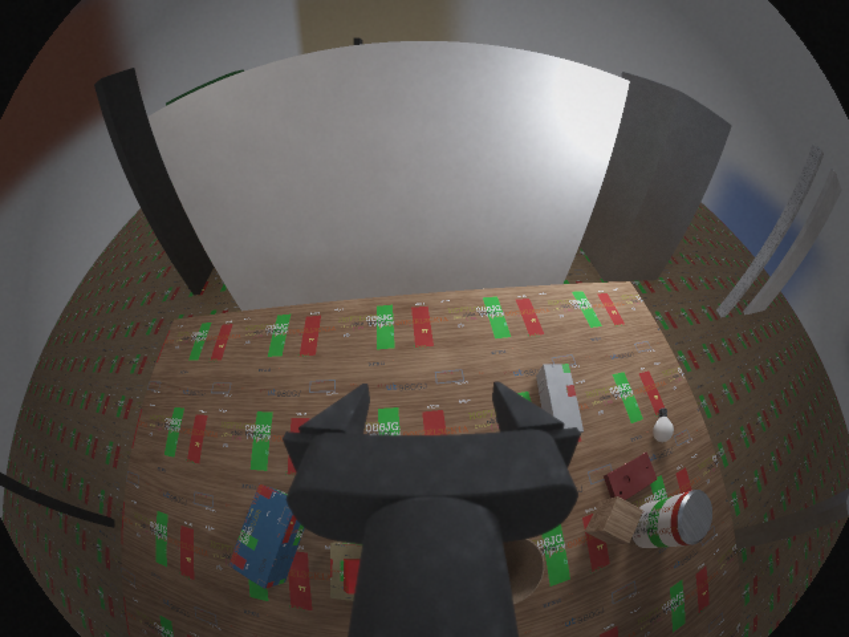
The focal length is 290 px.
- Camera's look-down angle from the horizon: 51 deg
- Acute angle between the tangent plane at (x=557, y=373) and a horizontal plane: 0 deg
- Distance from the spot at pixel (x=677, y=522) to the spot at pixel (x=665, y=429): 6.9 inches
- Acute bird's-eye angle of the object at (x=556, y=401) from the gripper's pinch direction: 88 deg
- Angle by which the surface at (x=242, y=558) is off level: 0 deg
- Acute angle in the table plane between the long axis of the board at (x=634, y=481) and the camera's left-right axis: 12 deg
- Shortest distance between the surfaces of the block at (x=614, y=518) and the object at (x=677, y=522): 0.7 inches
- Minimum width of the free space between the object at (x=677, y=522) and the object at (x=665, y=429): 4.0 inches
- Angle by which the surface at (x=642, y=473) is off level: 0 deg
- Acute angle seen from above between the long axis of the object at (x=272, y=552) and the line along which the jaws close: 74 deg
